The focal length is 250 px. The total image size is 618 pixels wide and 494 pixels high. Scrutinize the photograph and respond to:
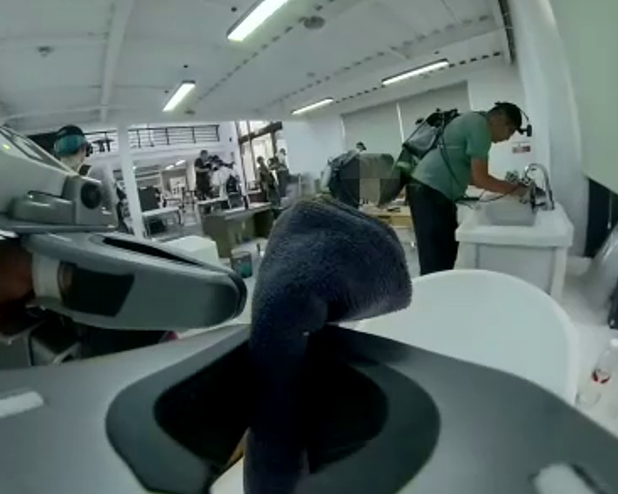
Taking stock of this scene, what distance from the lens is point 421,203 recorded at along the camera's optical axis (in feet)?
5.015

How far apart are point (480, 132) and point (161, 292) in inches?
67.28

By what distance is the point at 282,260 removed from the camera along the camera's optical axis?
9.3 cm

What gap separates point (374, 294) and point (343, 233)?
0.088 ft

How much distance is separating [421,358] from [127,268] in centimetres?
11.6

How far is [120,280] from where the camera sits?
9.5 centimetres

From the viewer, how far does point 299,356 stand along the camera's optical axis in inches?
3.50

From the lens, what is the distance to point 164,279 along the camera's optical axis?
0.103 metres

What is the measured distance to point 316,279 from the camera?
0.293 feet

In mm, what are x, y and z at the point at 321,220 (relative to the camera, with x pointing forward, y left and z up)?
(97, -5, 10)

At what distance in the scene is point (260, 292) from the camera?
3.63 inches

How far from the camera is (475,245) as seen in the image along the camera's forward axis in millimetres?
1137

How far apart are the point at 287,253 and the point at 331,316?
2.9 centimetres

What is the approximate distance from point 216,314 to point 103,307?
0.051 m

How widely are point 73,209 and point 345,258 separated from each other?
160 millimetres

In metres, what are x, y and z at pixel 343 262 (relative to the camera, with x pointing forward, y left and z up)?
(0.092, -0.012, -0.006)

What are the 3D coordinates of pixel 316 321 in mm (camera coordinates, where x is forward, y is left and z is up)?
(91, -3, -26)

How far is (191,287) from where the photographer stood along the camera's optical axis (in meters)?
0.109
